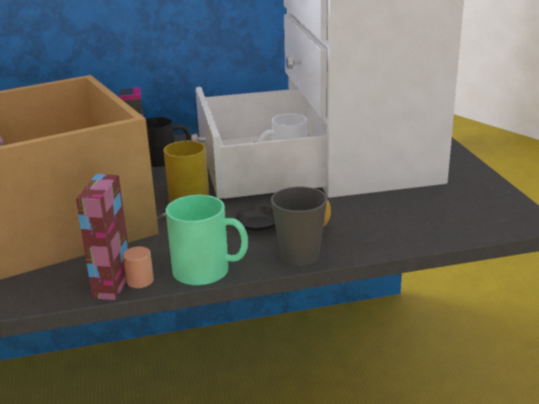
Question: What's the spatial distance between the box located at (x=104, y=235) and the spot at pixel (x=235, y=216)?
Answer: 0.3 m

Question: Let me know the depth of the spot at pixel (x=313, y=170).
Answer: 1.4 m

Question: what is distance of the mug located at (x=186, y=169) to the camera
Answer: 1.3 m

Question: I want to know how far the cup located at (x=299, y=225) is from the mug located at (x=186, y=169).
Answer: 0.3 m

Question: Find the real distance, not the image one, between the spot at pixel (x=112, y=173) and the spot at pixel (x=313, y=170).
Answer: 0.4 m

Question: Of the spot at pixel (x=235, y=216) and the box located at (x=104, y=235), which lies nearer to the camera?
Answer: the box located at (x=104, y=235)

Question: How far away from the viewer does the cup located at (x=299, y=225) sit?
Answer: 1.1 m

